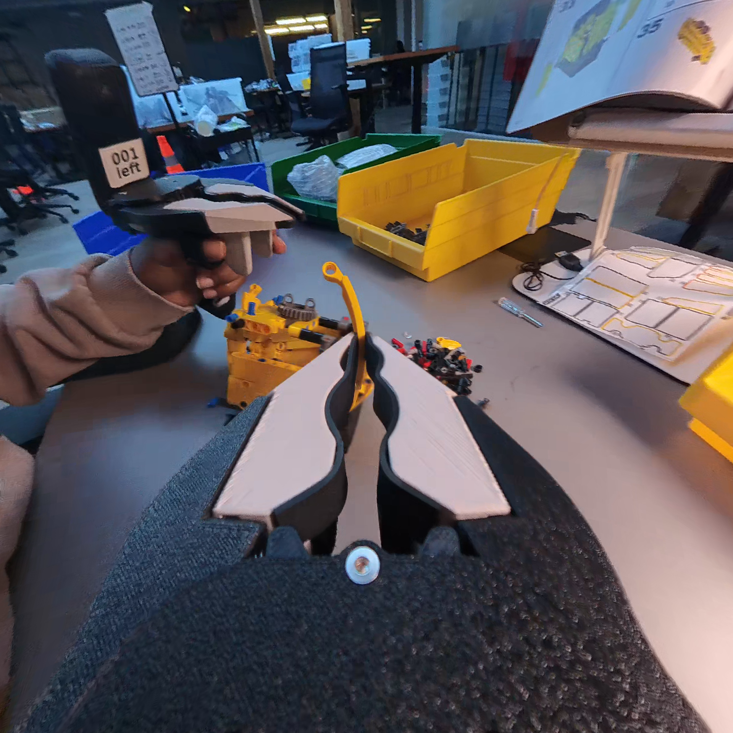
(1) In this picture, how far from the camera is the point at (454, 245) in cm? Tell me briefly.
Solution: 39.3 cm, roughly.
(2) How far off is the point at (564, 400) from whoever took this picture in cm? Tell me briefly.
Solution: It's roughly 25.6 cm from the lens.
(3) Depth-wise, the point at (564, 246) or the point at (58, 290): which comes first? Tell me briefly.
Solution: It's the point at (58, 290).
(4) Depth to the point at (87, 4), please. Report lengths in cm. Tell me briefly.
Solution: Close to 409.8 cm.
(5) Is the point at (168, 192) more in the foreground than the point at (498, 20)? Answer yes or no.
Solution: Yes
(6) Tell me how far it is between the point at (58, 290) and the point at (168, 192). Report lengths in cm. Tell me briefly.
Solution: I'd say 14.8 cm.
